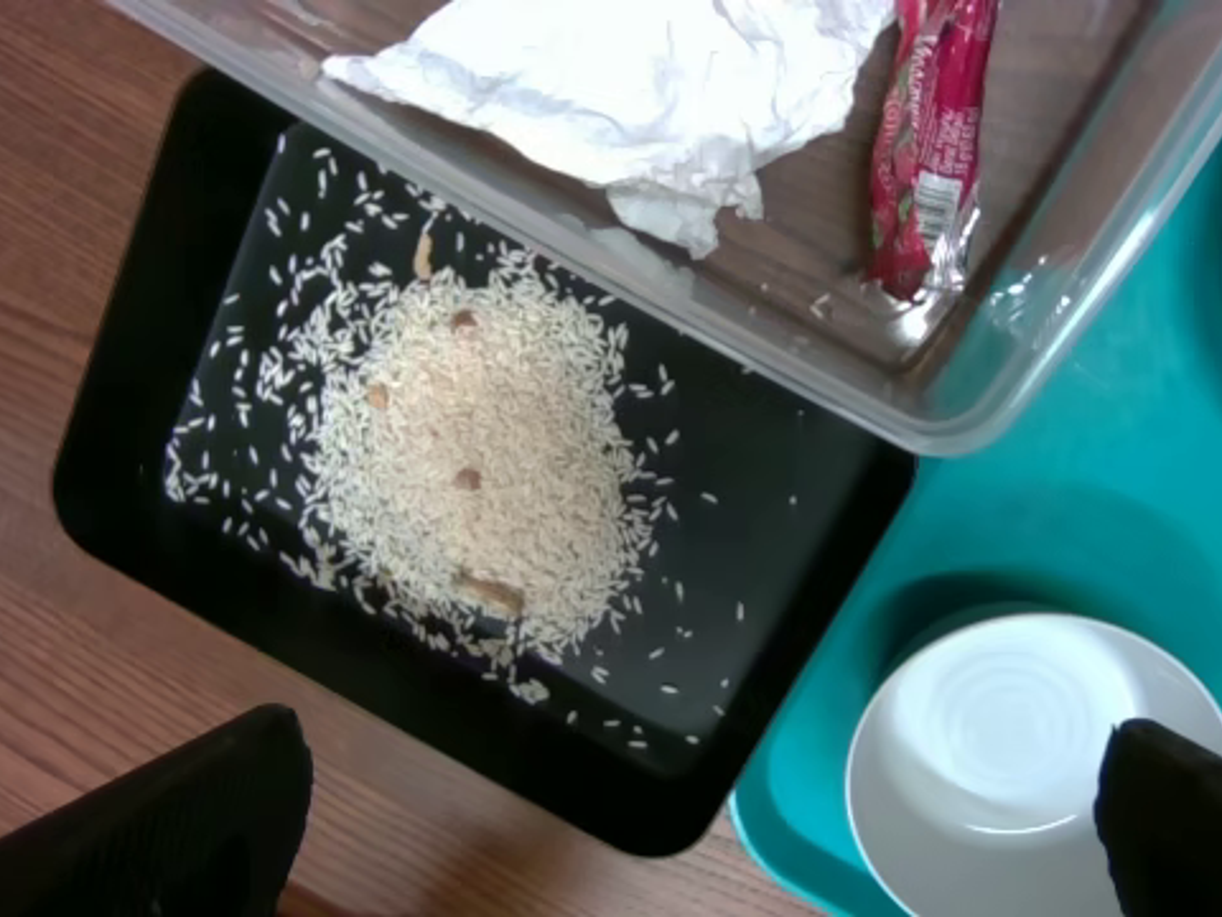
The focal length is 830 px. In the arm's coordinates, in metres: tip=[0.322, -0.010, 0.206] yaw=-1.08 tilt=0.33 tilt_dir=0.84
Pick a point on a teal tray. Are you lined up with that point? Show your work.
Teal tray: at (1144, 513)
Going straight down, the gripper lands at: (778, 460)
Offset right in the picture: about 0.129 m
Offset up in the picture: about -0.016 m
Picture right, in the arm's axes = (cos(yaw), sin(yaw)) = (cos(-1.08), sin(-1.08)) = (0.471, -0.882)
Picture up, in the arm's axes = (-sin(yaw), cos(yaw)) = (0.882, 0.471)
Move = offset right * picture right + offset up * picture up = 0.129 * (0.471, -0.882) + (-0.016) * (0.882, 0.471) = (0.047, -0.121) m
New position = tip + move = (0.322, -0.010) + (0.047, -0.121) = (0.369, -0.131) m
Length of the move = sqrt(0.047^2 + (-0.121)^2) = 0.130 m
Lined up (within 0.02 m)? 0.130 >= 0.02, so no
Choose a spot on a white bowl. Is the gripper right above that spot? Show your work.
White bowl: at (991, 717)
Going straight down, the gripper lands at: (778, 460)
Offset right in the picture: about 0.081 m
Offset up in the picture: about -0.093 m
Picture right, in the arm's axes = (cos(yaw), sin(yaw)) = (cos(-1.08), sin(-1.08)) = (0.471, -0.882)
Picture up, in the arm's axes = (-sin(yaw), cos(yaw)) = (0.882, 0.471)
Move = offset right * picture right + offset up * picture up = 0.081 * (0.471, -0.882) + (-0.093) * (0.882, 0.471) = (-0.044, -0.115) m
New position = tip + move = (0.322, -0.010) + (-0.044, -0.115) = (0.278, -0.125) m
Length of the move = sqrt((-0.044)^2 + (-0.115)^2) = 0.123 m
Lined up (within 0.02 m)? 0.123 >= 0.02, so no
